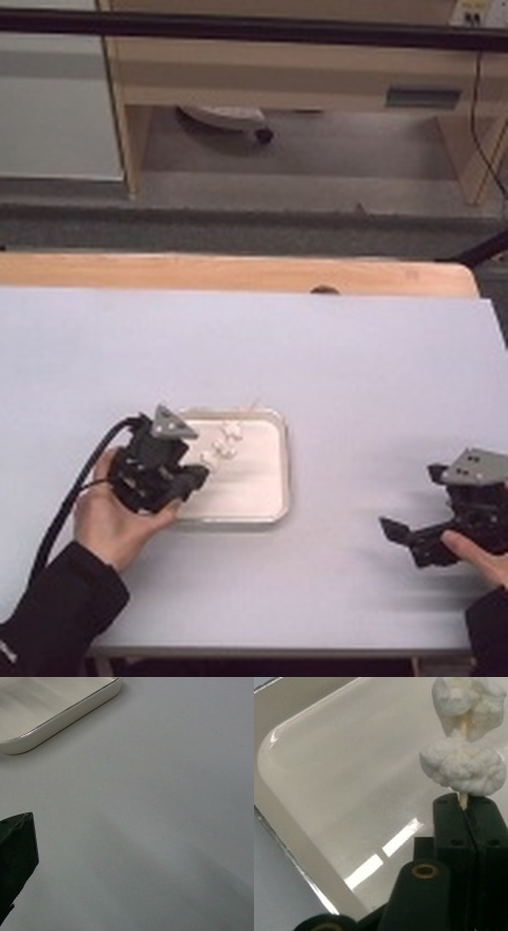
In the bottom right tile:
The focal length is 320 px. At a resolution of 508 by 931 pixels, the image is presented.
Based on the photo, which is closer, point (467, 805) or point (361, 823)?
point (467, 805)

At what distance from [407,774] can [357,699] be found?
0.047 metres

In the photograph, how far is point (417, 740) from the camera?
0.150 meters

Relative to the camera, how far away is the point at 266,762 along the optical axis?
148mm

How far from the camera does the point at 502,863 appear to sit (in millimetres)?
76

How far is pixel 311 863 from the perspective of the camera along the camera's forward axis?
12.2 cm

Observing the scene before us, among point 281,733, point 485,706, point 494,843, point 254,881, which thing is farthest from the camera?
point 281,733

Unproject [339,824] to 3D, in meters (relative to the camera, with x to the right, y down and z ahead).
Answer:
(-0.016, 0.008, 0.136)

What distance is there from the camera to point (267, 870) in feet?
0.434

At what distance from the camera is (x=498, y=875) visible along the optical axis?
7.6 cm

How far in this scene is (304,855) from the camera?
124 millimetres

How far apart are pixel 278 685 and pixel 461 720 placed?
0.279ft

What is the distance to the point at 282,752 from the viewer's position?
149 mm

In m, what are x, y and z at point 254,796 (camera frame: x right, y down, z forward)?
(-0.047, -0.003, 0.129)

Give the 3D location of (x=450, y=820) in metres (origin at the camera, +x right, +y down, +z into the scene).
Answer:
(0.021, 0.005, 0.093)

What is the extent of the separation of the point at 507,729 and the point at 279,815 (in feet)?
0.368

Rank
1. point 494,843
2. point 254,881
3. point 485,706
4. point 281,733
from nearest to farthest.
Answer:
1. point 494,843
2. point 485,706
3. point 254,881
4. point 281,733

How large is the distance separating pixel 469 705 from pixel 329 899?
0.079 meters

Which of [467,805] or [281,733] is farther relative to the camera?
[281,733]

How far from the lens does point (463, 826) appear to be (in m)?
0.089

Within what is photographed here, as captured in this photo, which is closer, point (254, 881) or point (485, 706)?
point (485, 706)

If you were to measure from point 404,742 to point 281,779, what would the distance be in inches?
2.24

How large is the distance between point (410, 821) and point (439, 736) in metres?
0.046
